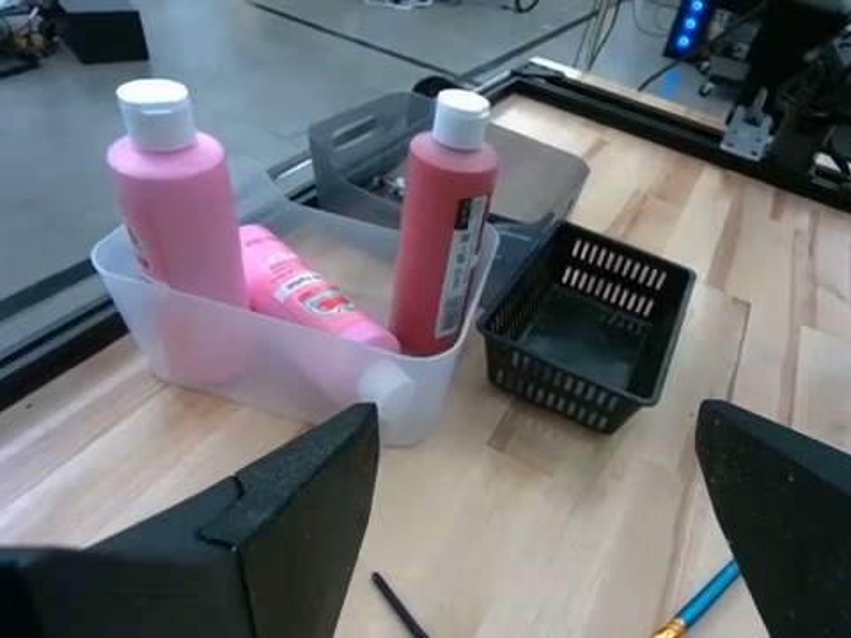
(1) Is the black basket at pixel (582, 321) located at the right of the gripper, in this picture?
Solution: Yes
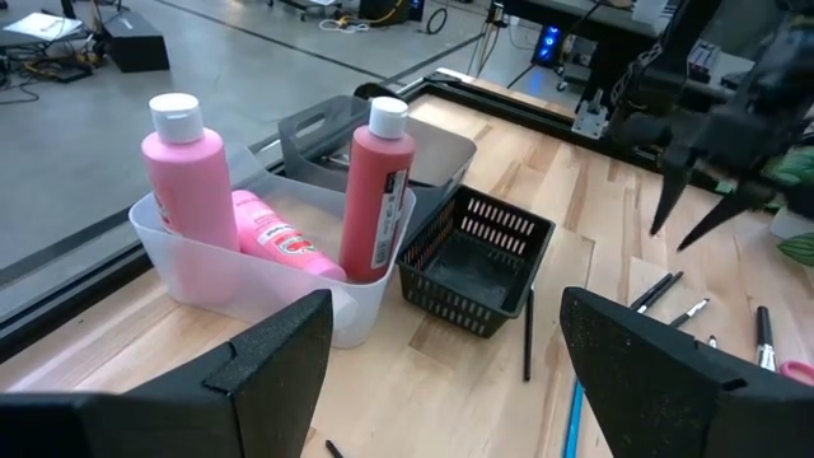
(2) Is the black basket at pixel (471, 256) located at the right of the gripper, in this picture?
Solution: Yes
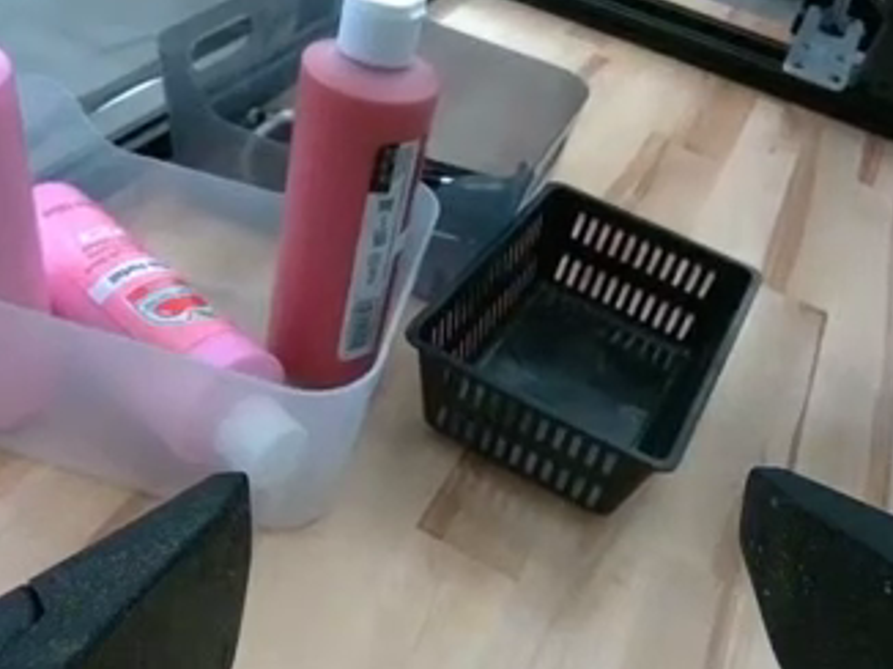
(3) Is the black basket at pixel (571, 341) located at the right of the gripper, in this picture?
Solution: Yes
